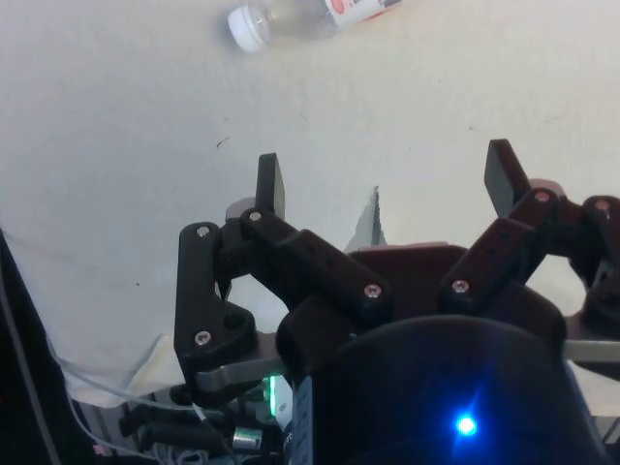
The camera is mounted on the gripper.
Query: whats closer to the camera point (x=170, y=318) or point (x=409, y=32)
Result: point (x=409, y=32)
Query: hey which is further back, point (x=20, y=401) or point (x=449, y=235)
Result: point (x=20, y=401)
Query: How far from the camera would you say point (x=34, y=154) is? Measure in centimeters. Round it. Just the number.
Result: 55
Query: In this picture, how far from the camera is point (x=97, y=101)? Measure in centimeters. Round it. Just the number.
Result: 51
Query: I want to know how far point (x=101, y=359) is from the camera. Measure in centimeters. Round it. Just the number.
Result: 75
